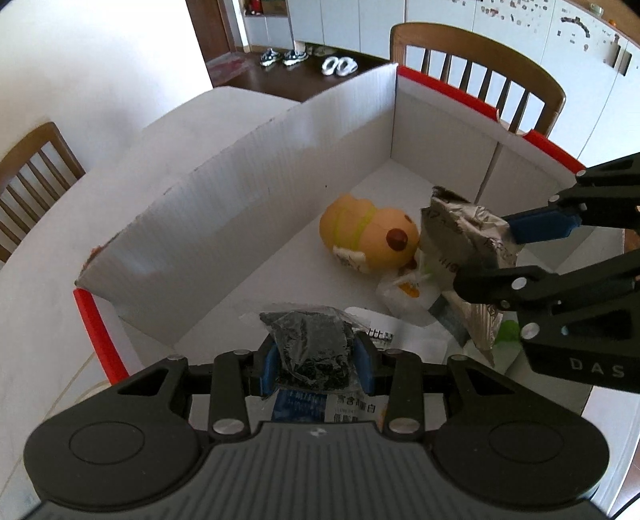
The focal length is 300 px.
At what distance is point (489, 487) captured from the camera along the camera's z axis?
0.118 ft

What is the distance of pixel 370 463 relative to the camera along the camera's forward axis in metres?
0.048

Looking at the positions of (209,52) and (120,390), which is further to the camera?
(209,52)

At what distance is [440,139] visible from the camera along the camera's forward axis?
228 millimetres

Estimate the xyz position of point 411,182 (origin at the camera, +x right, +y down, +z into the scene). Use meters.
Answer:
(0.093, -0.082, 0.275)

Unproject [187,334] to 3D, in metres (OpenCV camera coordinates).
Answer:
(-0.102, 0.053, 0.216)

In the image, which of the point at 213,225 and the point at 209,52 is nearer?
the point at 213,225

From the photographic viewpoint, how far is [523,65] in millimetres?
436

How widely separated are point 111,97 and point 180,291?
103.4 centimetres

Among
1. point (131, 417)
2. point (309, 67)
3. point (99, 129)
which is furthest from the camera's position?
point (309, 67)

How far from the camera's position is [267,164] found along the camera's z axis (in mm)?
184

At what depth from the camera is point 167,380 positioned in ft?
0.249

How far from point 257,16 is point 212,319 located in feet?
9.298

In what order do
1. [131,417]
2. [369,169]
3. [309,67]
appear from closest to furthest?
[131,417]
[369,169]
[309,67]

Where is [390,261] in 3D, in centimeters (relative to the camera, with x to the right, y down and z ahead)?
(4.6, -0.3, 18.3)

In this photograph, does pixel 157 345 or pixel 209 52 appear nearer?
pixel 157 345

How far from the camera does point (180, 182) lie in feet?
0.474

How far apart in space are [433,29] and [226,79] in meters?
2.069

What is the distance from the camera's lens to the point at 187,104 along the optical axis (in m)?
0.411

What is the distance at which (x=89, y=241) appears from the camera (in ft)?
0.931

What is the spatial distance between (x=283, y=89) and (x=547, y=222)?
215.8cm

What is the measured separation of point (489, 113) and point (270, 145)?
159 millimetres

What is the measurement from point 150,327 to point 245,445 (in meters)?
0.163
